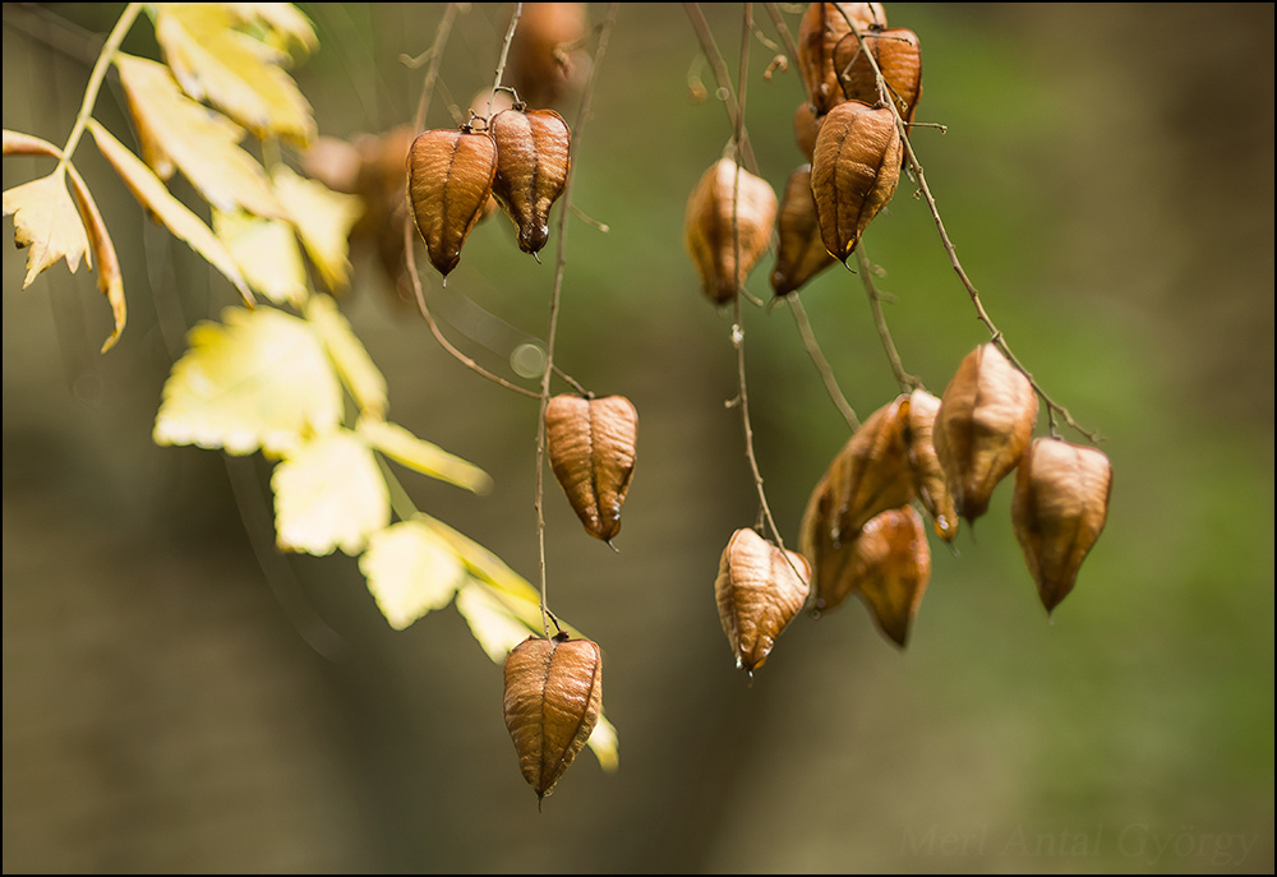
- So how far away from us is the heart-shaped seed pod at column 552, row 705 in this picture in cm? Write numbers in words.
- Thirty-four centimetres
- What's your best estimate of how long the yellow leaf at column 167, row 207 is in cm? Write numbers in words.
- Eight centimetres
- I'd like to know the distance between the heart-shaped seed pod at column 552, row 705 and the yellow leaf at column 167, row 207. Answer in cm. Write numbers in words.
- Twenty-one centimetres
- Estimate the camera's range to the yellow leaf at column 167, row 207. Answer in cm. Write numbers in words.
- Forty-three centimetres
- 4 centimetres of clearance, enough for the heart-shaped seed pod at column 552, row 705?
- Yes
